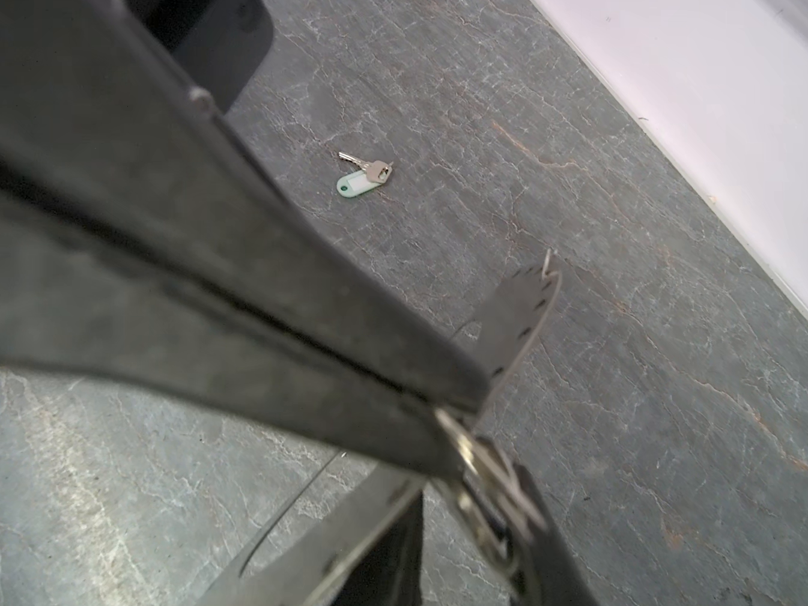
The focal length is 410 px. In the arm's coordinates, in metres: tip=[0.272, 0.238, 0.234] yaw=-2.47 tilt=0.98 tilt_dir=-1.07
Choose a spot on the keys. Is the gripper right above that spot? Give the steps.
Keys: pixel (364, 177)
Going straight down, the gripper lands at: (378, 490)
Offset right in the image ≈ -0.037 m
Offset up in the image ≈ 0.248 m
Image right, in the arm's axes = (cos(yaw), sin(yaw)) = (cos(-2.47), sin(-2.47)) = (-0.783, -0.622)
Image up, in the arm's axes = (-sin(yaw), cos(yaw)) = (0.622, -0.783)
Move = offset right * image right + offset up * image up = -0.037 * (-0.783, -0.622) + 0.248 * (0.622, -0.783) = (0.183, -0.171) m
Goal = tip + move = (0.272, 0.238) + (0.183, -0.171) = (0.455, 0.067) m
Distance to move = sqrt(0.183^2 + (-0.171)^2) = 0.250 m
Lined up (within 0.02 m)? 0.250 >= 0.02, so no
